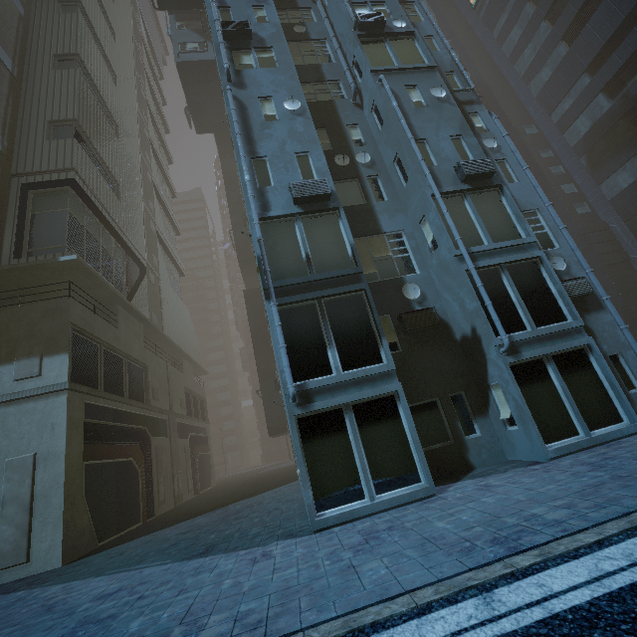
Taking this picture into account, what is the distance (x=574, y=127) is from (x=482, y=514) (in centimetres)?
3355

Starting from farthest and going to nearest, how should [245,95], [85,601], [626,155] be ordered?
[626,155]
[245,95]
[85,601]

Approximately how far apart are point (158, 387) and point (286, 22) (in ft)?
76.3

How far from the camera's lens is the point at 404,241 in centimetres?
1211

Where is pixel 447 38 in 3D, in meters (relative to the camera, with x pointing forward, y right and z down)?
(34.16, 13.82, -30.05)

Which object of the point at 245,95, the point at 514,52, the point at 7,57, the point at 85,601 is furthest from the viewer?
the point at 514,52

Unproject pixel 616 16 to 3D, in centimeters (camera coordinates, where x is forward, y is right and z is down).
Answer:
(2200, 2059, -2087)

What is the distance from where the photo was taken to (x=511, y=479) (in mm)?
7215

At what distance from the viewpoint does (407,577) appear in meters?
4.02

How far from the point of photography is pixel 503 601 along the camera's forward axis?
125 inches

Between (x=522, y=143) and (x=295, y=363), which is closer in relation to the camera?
(x=295, y=363)

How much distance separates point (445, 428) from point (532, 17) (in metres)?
37.6

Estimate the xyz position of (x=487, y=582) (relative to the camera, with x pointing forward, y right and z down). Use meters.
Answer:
(3.58, 1.90, 2.97)

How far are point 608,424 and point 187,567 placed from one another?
1108 centimetres

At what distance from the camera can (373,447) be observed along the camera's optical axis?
790 centimetres

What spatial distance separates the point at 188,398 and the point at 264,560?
2653 cm

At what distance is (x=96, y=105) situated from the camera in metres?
21.4

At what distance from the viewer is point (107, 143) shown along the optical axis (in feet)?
72.8

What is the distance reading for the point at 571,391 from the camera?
886 cm

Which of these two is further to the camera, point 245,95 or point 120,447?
point 120,447

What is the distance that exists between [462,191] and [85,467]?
18003mm

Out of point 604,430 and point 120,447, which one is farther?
point 120,447

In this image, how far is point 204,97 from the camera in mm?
26469
